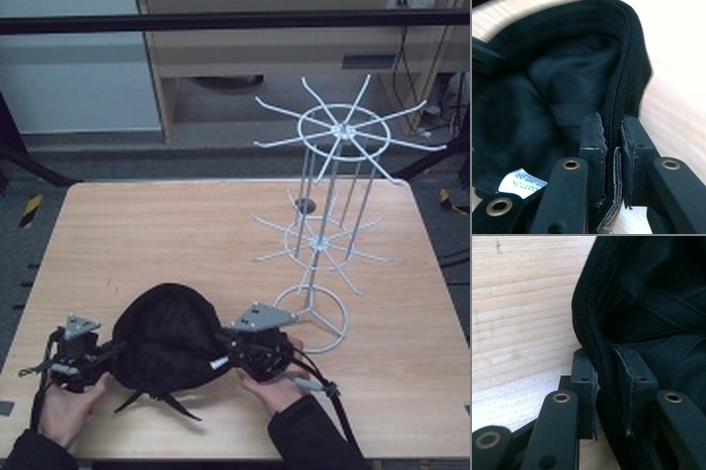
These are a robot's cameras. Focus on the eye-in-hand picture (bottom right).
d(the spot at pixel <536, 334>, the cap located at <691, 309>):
10 centimeters
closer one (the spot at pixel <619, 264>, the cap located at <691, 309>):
the spot at pixel <619, 264>
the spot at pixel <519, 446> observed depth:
6 centimeters
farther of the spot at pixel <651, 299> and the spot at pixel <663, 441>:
the spot at pixel <651, 299>
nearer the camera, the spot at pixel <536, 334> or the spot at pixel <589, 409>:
the spot at pixel <589, 409>
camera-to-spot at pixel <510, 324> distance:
14 centimeters
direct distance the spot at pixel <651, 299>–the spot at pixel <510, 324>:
9 centimeters
